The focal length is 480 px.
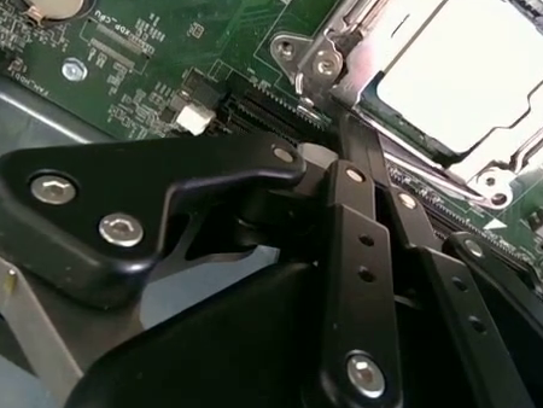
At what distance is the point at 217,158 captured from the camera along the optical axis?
0.330 feet

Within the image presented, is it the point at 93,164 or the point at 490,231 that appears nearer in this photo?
the point at 93,164

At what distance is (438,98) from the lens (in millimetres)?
141

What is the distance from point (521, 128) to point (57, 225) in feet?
0.445

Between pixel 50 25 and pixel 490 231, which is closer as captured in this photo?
pixel 50 25

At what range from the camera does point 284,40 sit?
143 mm

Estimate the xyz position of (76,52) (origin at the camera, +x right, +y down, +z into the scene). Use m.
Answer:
(-0.062, -0.049, 0.156)

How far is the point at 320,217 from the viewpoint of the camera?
10.4 cm

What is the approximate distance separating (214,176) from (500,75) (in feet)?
0.307

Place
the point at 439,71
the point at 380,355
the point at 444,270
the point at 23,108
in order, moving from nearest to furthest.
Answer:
the point at 380,355 < the point at 444,270 < the point at 439,71 < the point at 23,108

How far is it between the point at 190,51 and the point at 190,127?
2.5 centimetres

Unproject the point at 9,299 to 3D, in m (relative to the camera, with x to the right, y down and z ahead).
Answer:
(-0.040, 0.015, 0.078)

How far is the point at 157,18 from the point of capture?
146 mm

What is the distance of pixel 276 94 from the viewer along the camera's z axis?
15.5 centimetres

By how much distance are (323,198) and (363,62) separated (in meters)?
0.052

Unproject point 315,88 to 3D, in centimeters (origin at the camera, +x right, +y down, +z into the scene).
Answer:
(1.4, -3.6, 14.8)

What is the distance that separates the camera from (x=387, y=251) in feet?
0.301

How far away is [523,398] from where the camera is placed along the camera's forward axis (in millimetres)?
69

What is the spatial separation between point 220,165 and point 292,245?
0.091 ft

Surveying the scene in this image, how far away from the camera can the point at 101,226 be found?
0.243 ft

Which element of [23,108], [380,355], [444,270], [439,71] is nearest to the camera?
[380,355]

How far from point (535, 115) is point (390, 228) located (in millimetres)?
72
